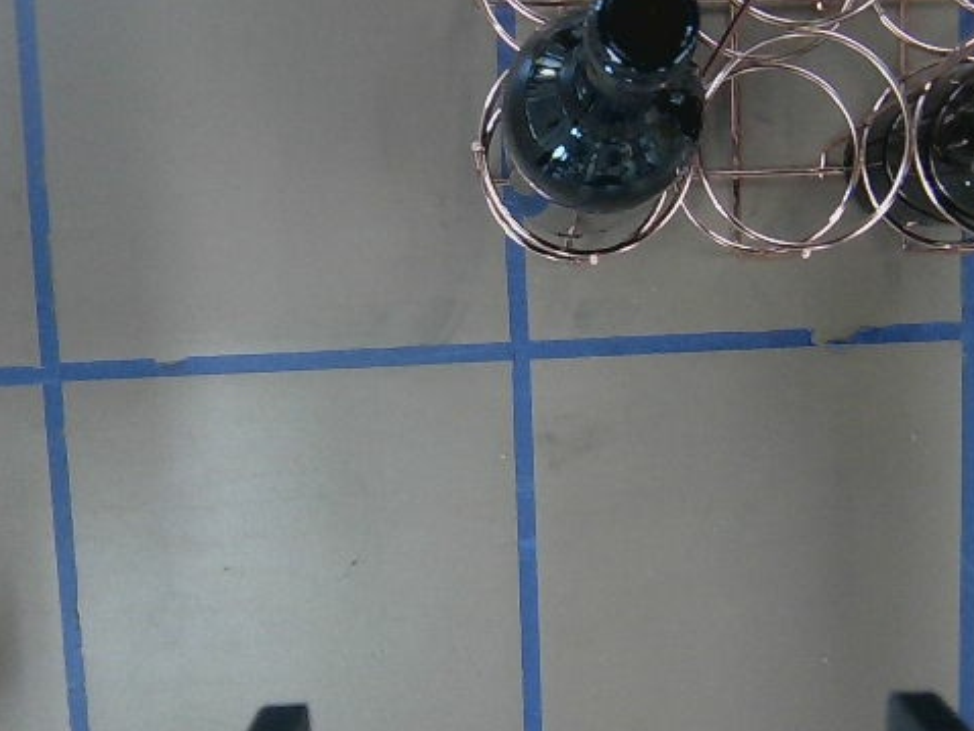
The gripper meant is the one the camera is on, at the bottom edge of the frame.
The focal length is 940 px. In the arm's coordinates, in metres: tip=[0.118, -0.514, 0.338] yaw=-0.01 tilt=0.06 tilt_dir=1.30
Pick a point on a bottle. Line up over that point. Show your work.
Bottle: at (569, 96)
Where the gripper would land: (537, 459)
Error right in the picture: about 0.007 m
Error up in the picture: about 0.142 m
Picture right, in the arm's axes = (cos(yaw), sin(yaw)) = (cos(-0.01), sin(-0.01)) = (1.000, -0.010)
Picture up, in the arm's axes = (-sin(yaw), cos(yaw)) = (0.010, 1.000)
Move = error right * picture right + error up * picture up = 0.007 * (1.000, -0.010) + 0.142 * (0.010, 1.000) = (0.008, 0.142) m
Goal = tip + move = (0.118, -0.514) + (0.008, 0.142) = (0.126, -0.372) m
Length of the move = sqrt(0.008^2 + 0.142^2) = 0.142 m
Lined up already (within 0.02 m)? 0.142 >= 0.02, so no
